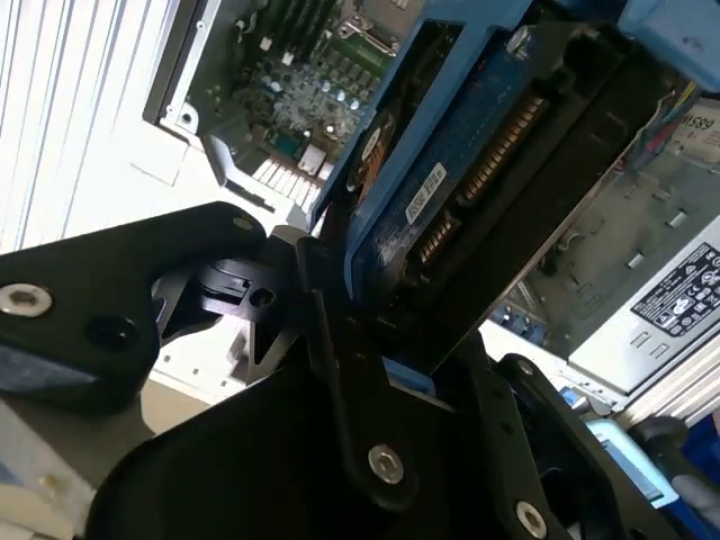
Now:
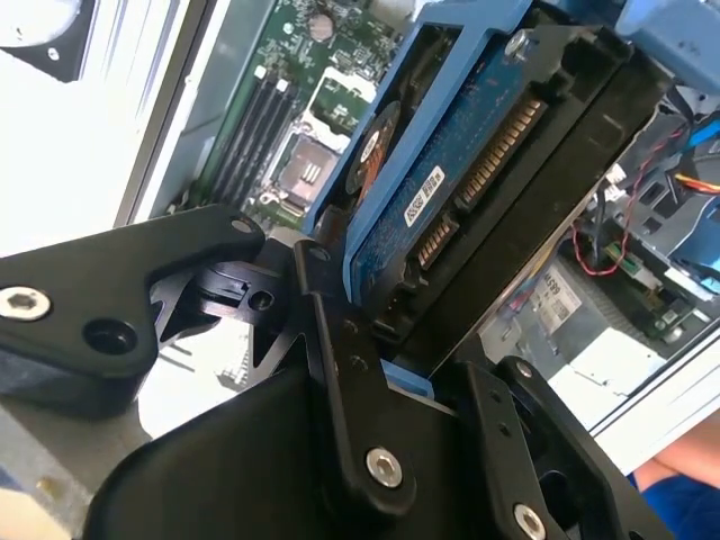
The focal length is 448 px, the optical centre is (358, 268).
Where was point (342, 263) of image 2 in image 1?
moved
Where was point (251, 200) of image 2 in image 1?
[327, 35]
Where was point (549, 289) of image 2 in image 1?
[693, 128]
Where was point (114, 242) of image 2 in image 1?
on the gripper
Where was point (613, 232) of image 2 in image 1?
out of view
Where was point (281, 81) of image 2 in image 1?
out of view
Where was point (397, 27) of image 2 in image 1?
out of view
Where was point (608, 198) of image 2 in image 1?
out of view
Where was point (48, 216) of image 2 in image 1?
[79, 71]
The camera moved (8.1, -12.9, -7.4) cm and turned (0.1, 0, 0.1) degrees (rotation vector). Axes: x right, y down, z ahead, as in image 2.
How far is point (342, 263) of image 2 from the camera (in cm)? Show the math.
Match in image 1: it moved, so can't triangulate
Depth by eye: about 12.2 cm
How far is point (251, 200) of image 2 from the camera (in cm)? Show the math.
Match in image 1: (327, 35)
Lens distortion: small
Corrected for the turn = (327, 35) rotated by (-0.1, 0, -0.1) degrees = (327, 36)
Disparity in y = 36 - 200 = -164 px
Pixels from centre = 36 - 268 = -232 px
Depth = (focal length * move down - pixels from centre * move ahead) / disparity = (448 * (-12.9) - (-232) * (-7.4)) / (-164) = (-5779.2 - 1716.8) / (-164) = -7496 / (-164) = 45.7 cm
